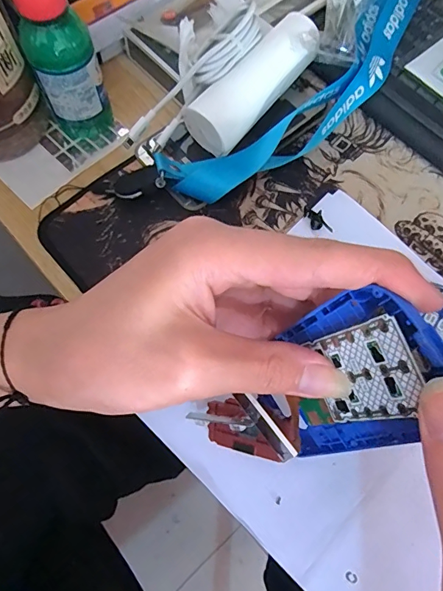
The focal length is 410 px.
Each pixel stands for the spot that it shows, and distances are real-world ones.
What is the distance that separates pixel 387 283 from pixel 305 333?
2.02 inches

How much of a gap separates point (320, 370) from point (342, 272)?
0.047 meters

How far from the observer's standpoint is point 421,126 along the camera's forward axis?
12.48 inches

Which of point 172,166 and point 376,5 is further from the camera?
point 376,5

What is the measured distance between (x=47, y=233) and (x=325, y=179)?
0.205 metres

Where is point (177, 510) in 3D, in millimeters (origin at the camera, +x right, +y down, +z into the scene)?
(-99, 489, 927)

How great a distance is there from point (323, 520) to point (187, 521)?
2.602ft

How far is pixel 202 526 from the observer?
35.82 inches

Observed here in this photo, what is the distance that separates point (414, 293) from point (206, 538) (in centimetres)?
94.2

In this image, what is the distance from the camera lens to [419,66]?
324mm

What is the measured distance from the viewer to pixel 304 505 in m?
0.234

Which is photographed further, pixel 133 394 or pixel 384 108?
pixel 384 108

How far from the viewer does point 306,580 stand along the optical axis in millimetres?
220

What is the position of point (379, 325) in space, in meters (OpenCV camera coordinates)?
(0.055, 0.011, 0.142)

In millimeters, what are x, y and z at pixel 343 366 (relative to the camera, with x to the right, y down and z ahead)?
(49, 28, 162)

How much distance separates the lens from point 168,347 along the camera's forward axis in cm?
14.9

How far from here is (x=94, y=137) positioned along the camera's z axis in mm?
331

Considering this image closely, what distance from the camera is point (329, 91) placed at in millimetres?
300

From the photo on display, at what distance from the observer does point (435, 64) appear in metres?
0.322

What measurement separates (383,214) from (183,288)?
208 mm

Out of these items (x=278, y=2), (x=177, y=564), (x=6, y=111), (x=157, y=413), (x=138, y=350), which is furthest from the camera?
(x=177, y=564)

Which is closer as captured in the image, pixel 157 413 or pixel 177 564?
pixel 157 413

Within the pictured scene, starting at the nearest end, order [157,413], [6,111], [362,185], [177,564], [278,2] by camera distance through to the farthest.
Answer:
[157,413] < [6,111] < [362,185] < [278,2] < [177,564]
